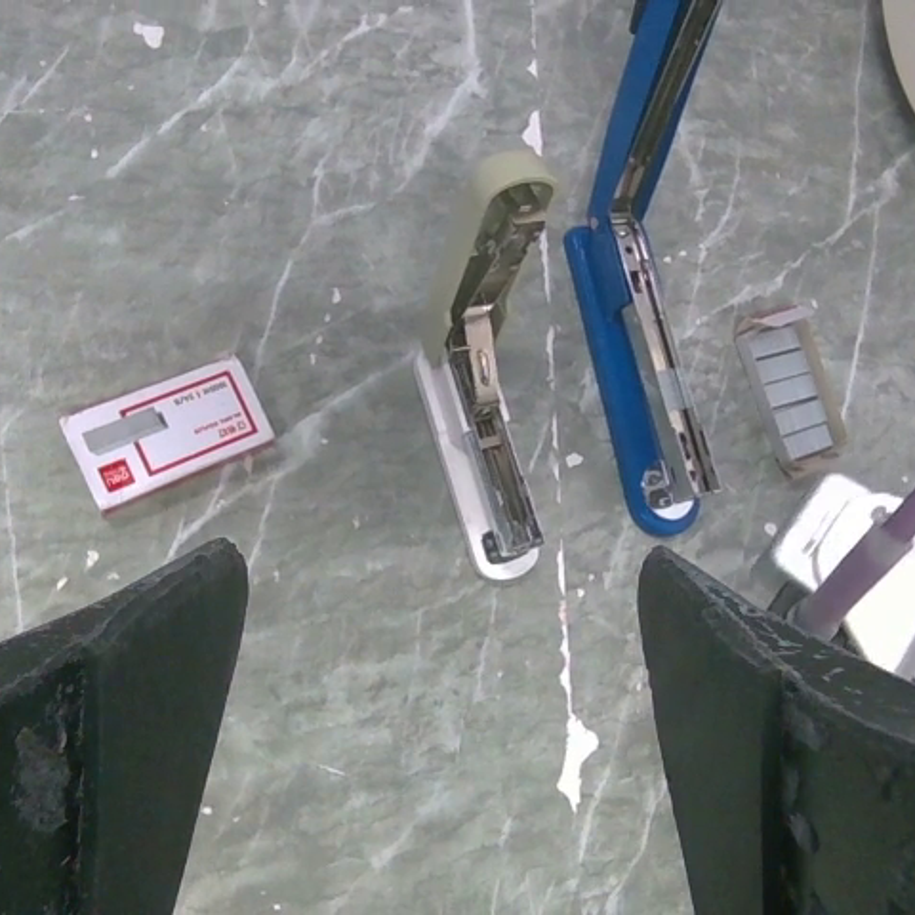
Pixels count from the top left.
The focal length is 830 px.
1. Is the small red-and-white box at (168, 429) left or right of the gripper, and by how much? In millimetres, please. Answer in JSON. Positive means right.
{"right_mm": -108}
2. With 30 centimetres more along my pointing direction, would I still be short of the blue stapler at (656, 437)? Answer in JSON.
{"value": false}
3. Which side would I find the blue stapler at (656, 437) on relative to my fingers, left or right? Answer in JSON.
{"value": "right"}
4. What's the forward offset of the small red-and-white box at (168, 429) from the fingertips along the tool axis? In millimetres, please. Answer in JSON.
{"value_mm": 121}
